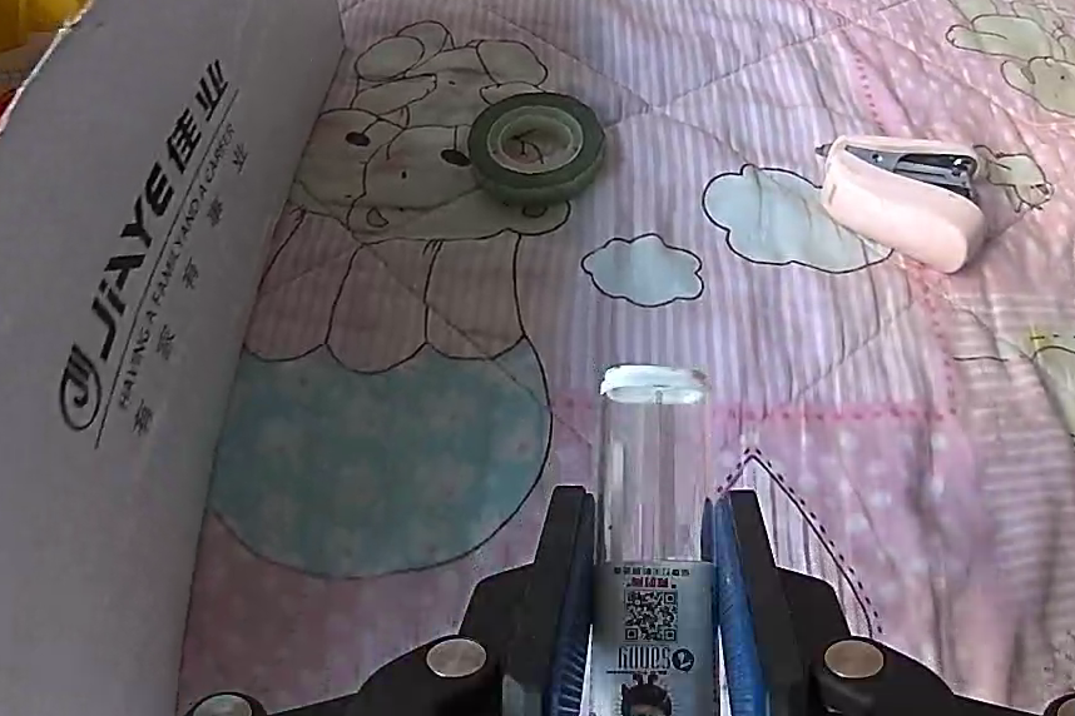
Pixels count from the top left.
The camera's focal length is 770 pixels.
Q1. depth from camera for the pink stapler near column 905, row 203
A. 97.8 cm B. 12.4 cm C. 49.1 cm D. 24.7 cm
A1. D.

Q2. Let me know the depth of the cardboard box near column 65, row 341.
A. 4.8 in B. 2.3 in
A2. A.

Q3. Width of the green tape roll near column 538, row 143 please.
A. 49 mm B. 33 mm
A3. A.

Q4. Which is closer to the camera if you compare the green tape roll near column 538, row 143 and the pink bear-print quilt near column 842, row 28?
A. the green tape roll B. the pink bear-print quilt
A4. A.

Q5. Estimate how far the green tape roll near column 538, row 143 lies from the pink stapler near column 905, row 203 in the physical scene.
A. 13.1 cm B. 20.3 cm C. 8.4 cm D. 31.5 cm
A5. A.

